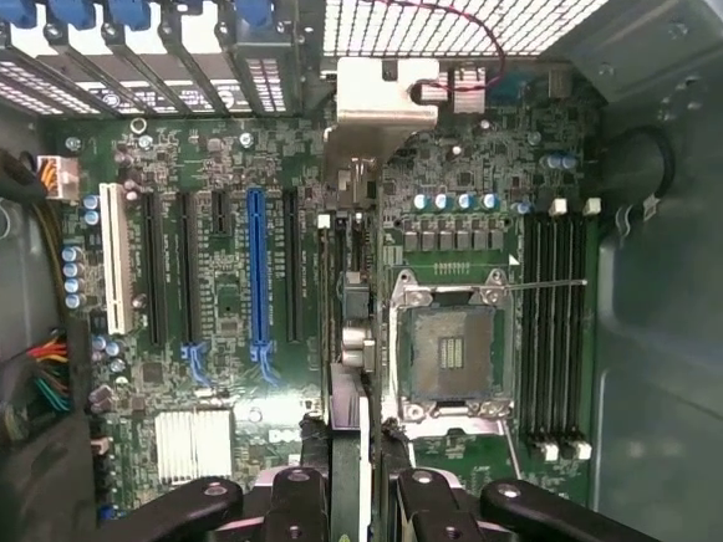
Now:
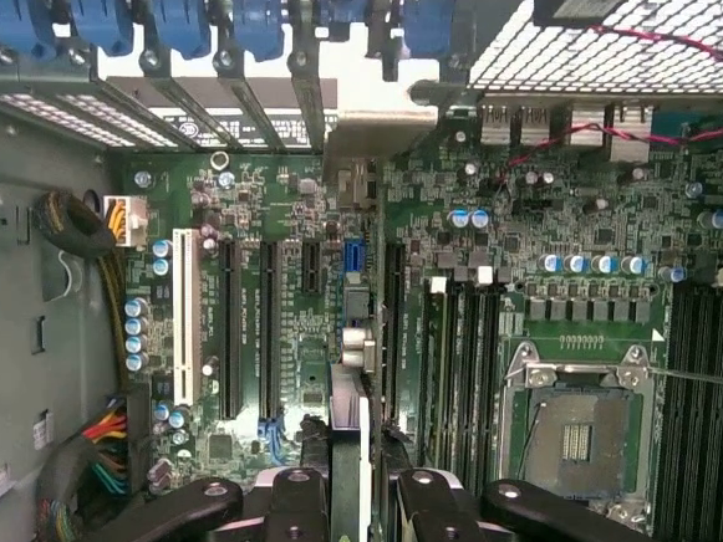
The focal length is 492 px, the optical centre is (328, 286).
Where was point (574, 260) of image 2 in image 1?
[438, 198]
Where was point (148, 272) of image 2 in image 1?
[82, 224]
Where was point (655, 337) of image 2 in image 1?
[511, 261]
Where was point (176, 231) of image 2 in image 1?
[102, 186]
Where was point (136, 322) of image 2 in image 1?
[73, 266]
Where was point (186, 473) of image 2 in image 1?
[124, 396]
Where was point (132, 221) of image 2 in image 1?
[63, 177]
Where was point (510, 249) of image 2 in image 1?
[388, 192]
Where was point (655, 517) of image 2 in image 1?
[519, 412]
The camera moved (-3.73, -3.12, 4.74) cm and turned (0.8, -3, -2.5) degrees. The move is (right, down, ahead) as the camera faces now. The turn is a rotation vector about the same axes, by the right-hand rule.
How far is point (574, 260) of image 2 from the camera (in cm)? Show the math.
Match in image 1: (438, 198)
Lens distortion: small
Corrected for the turn = (438, 198) rotated by (-0.8, 3, 2.5) degrees = (469, 209)
Disparity in x = 469 - 574 = -105 px
Pixels from centre = 469 - 328 = 141 px
Depth = (focal length * move right - pixels from centre * move ahead) / disparity = (492 * (-3.73) - 141 * 4.74) / (-105) = (-1835.16 - 668.34) / (-105) = -2503.5 / (-105) = 23.8 cm
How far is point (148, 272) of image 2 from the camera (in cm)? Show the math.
Match in image 1: (82, 224)
Lens distortion: small
Corrected for the turn = (82, 224) rotated by (-0.8, 3, 2.5) degrees = (116, 223)
Disparity in y = 223 - 272 = -49 px
Pixels from centre = 223 - 286 = -63 px
Depth = (focal length * move down - pixels from centre * move ahead) / disparity = (492 * (-3.12) - (-63) * 4.74) / (-49) = (-1535.04 - (-298.62)) / (-49) = -1236.42 / (-49) = 25.2 cm
